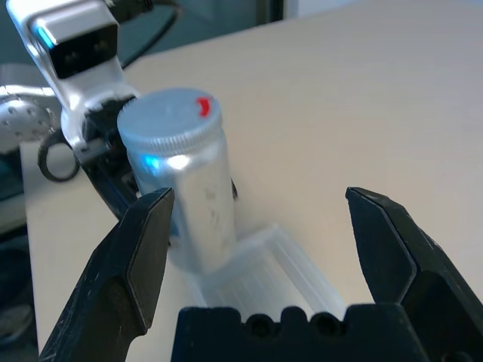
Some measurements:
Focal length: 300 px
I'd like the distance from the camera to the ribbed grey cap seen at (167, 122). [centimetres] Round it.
Depth: 15 centimetres.
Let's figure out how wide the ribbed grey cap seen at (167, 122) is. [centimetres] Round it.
Around 5 centimetres, I'd say.
